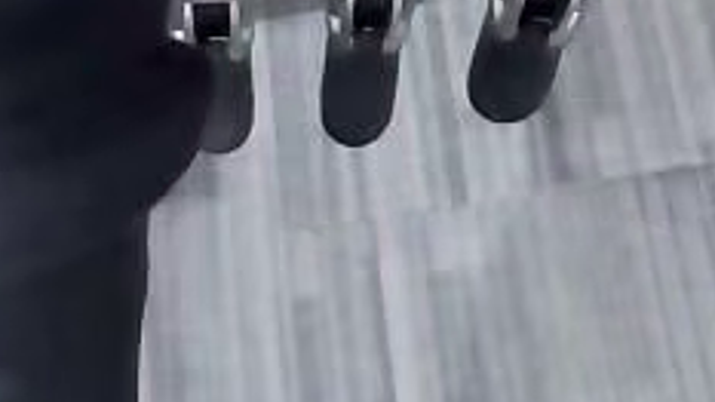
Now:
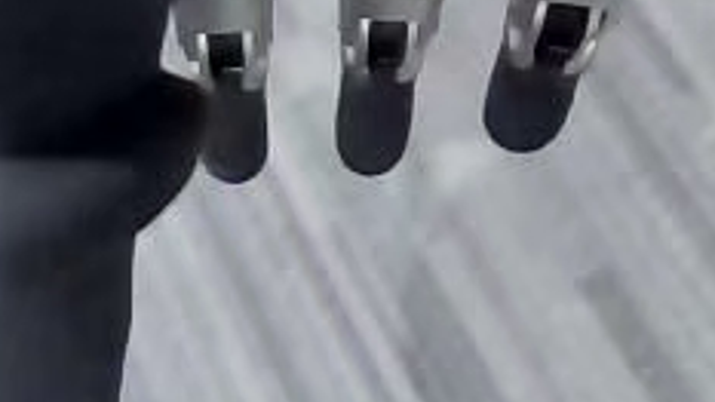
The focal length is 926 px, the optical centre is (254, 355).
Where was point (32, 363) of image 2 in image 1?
on the gripper
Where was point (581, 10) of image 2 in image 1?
on the gripper
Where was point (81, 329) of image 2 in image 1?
on the gripper
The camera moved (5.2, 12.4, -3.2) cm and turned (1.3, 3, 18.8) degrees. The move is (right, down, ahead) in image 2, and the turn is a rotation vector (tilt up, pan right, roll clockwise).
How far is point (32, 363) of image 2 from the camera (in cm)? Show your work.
Same point in image 1: it moves with the camera, so can't triangulate
Estimated depth ≈ 6.1 cm
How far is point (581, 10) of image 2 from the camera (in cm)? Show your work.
Same point in image 1: it moves with the camera, so can't triangulate
Estimated depth ≈ 13.2 cm
